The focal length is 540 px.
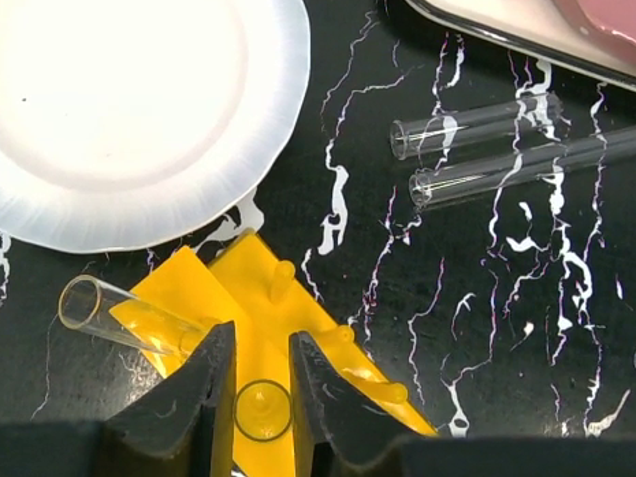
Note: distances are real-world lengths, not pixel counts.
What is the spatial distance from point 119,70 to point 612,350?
316 millimetres

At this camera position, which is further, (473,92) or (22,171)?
(473,92)

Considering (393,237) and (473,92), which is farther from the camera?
(473,92)

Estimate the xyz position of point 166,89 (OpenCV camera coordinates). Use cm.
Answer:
(-8.4, -8.2, 29.4)

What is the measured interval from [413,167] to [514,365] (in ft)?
0.407

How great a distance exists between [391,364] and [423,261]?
0.196ft

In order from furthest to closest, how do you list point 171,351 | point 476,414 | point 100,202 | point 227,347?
point 476,414 > point 100,202 > point 171,351 > point 227,347

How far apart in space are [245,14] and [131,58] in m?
0.068

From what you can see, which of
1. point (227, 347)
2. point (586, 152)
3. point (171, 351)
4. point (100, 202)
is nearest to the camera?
point (227, 347)

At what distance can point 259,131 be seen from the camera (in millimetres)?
265

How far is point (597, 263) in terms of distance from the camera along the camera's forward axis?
0.317 m

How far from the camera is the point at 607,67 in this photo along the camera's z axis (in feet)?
1.079

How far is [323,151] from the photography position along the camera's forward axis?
12.20 inches

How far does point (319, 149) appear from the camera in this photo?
1.016ft

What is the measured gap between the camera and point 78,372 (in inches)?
10.44

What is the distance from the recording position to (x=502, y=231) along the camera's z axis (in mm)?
314

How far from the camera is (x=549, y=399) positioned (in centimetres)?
29.6

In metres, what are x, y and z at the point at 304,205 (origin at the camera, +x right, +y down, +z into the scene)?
(-0.008, -0.018, 0.301)

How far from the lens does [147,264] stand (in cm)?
28.2

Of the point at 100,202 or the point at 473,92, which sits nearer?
the point at 100,202

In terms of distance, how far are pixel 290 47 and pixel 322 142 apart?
0.057 metres

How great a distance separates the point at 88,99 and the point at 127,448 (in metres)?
0.288

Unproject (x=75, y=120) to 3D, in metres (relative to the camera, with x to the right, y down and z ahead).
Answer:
(-0.132, -0.064, 0.284)
